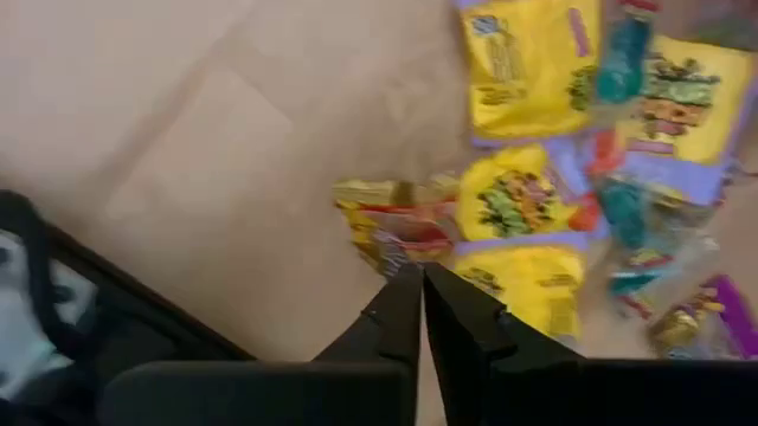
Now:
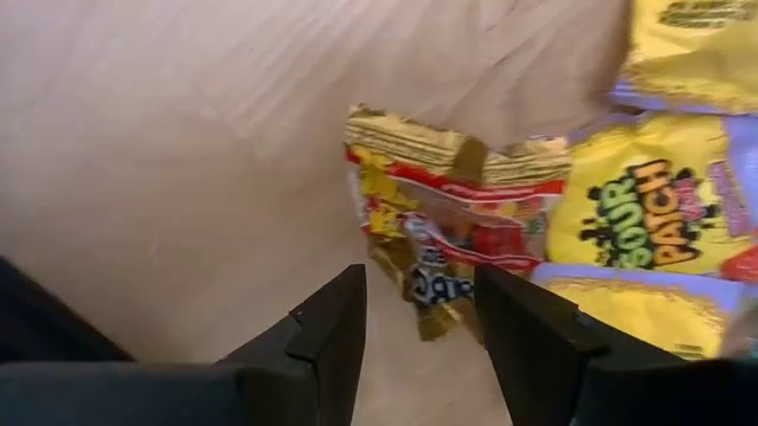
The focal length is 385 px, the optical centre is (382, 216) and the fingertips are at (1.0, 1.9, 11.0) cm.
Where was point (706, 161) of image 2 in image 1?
[539, 166]
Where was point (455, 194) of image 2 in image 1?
[399, 213]
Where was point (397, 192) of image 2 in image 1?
[366, 218]
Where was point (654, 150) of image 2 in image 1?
[507, 166]
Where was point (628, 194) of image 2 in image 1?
[501, 193]
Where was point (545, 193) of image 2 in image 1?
[446, 202]
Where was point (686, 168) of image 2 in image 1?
[529, 172]
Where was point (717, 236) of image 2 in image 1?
[557, 206]
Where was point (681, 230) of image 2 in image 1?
[535, 206]
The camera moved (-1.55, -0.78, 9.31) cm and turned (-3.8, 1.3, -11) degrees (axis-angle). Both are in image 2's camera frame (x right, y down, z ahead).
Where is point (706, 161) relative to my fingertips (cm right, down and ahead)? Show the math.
Same point in image 1: (539, 166)
Lens distortion: small
Without the rotation = (539, 166) rotated by (3.8, -1.3, 11) degrees = (539, 171)
Shift in x = 539 - 706 = -167 px
Pixels from centre = 539 - 382 = 157 px
Depth = (focal length · move right - pixels from centre · move ahead) / shift = (385 · (-1.55) - 157 · 9.31) / (-167) = (-596.75 - 1461.67) / (-167) = -2058.42 / (-167) = 12.3 cm
Right of the camera ≈ 10.5 cm
Down from the camera ≈ -1.8 cm
From the fingertips = (right, down, depth) - fingertips = (10.5, -1.8, 12.3) - (1.0, 1.9, 11.0) = (9.5, -3.7, 1.3) cm
Between the fingers? no
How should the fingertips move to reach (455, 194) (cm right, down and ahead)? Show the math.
Same point in image 1: (399, 213)
Lens distortion: small
Without the rotation = (399, 213) rotated by (3.8, -1.3, 11) degrees = (393, 190)
Shift in x = 393 - 455 = -62 px
Pixels from centre = 393 - 382 = 11 px
Depth = (focal length · move right - pixels from centre · move ahead) / shift = (385 · (-1.55) - 11 · 9.31) / (-62) = (-596.75 - 102.41) / (-62) = -699.16 / (-62) = 11.3 cm
Right of the camera = (x - centre x) · depth / focal length = (455 - 382) · 11.3 / 385 = 2.1 cm
Down from the camera = (y - centre y) · depth / focal length = (194 - 216) · 11.3 / 385 = -0.6 cm
From the fingertips = (right, down, depth) - fingertips = (2.1, -0.6, 11.3) - (1.0, 1.9, 11.0) = (1.1, -2.5, 0.3) cm
Between the fingers? no
